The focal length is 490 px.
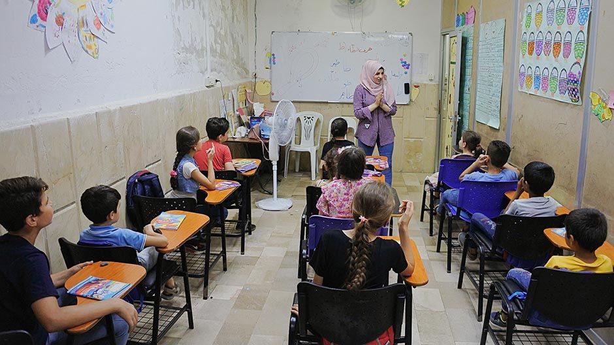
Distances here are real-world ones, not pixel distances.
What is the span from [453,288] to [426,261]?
0.53 metres

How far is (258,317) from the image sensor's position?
3168mm

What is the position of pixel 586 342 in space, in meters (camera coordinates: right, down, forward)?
(1.41, 0.85, 2.45)

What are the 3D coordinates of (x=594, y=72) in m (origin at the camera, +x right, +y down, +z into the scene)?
(1.70, -0.59, 2.88)

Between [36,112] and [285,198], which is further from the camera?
[285,198]

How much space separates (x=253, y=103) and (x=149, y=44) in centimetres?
309

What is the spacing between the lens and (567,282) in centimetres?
209

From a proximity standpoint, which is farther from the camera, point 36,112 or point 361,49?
point 361,49

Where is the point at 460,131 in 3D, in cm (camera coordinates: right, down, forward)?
(186, -49, 591)

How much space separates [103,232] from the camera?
2482 mm

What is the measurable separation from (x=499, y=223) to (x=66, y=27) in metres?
2.80

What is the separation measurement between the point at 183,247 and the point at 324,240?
4.12 ft

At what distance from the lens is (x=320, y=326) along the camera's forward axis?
196 centimetres

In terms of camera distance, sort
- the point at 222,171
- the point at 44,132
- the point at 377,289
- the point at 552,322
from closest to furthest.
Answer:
the point at 377,289 → the point at 552,322 → the point at 44,132 → the point at 222,171

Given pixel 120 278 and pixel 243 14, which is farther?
pixel 243 14

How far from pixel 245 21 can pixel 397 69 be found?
232cm

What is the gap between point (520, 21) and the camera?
13.6 ft

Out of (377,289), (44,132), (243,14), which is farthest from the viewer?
(243,14)

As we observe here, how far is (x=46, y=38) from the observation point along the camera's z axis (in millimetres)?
2729

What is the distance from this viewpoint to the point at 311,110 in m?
7.27

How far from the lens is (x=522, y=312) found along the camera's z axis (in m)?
2.27

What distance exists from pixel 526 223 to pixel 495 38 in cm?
253

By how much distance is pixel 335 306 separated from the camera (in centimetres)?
190
